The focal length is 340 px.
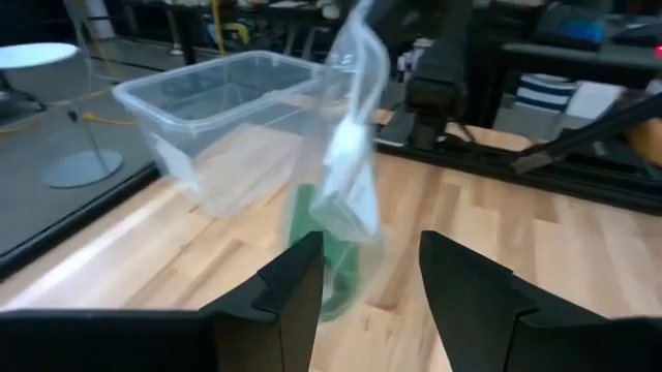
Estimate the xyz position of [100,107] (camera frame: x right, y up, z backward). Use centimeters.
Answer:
(-190.8, 66.5, -270.9)

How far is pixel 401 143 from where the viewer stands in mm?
593

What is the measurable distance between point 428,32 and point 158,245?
0.378 m

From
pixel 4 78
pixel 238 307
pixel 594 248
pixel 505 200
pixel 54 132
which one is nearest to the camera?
pixel 238 307

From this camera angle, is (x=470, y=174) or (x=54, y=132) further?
(x=54, y=132)

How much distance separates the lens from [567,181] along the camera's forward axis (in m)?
0.515

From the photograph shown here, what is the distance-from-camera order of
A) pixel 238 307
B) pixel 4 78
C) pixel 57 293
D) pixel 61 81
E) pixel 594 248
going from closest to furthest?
1. pixel 238 307
2. pixel 57 293
3. pixel 594 248
4. pixel 4 78
5. pixel 61 81

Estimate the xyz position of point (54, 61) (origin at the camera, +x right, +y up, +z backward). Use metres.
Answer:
(-1.288, 0.589, -1.523)

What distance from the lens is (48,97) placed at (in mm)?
2814

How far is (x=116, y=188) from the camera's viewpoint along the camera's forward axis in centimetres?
47.0

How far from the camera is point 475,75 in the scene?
0.863 m

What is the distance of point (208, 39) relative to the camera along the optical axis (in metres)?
3.430

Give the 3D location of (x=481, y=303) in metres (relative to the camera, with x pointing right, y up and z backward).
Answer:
(0.030, -0.023, -0.067)

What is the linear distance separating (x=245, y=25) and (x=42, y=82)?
1.937 metres

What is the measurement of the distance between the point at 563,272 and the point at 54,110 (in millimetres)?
3426

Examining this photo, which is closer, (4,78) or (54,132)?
(54,132)

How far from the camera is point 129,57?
383.0 cm

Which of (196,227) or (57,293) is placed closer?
(57,293)

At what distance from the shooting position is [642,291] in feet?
1.212

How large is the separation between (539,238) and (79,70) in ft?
14.068

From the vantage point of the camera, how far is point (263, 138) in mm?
447

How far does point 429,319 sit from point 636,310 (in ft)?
0.731

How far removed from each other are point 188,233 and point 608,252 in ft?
1.749
